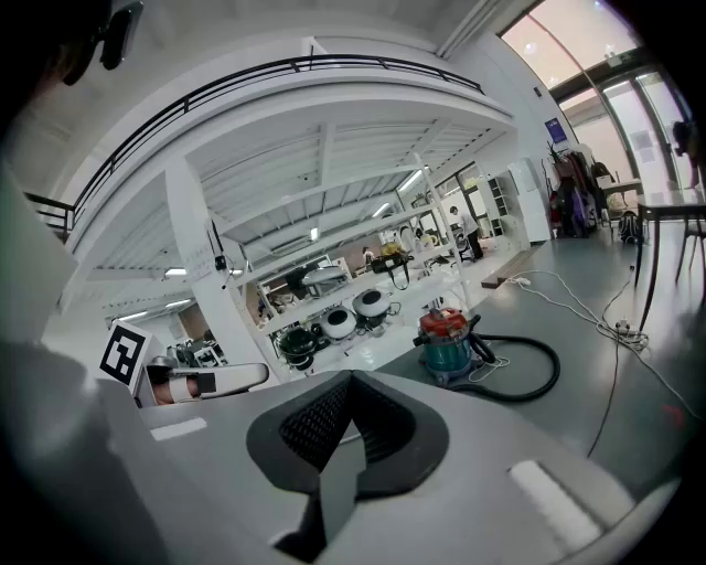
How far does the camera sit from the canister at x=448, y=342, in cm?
85
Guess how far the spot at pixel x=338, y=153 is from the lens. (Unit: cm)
226
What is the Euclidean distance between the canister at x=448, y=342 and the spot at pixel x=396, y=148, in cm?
344
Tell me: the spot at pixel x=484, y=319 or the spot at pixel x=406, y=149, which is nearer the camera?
spot at pixel x=484, y=319
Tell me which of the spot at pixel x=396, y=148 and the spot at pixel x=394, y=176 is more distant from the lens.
spot at pixel x=396, y=148
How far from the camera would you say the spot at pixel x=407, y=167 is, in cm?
137
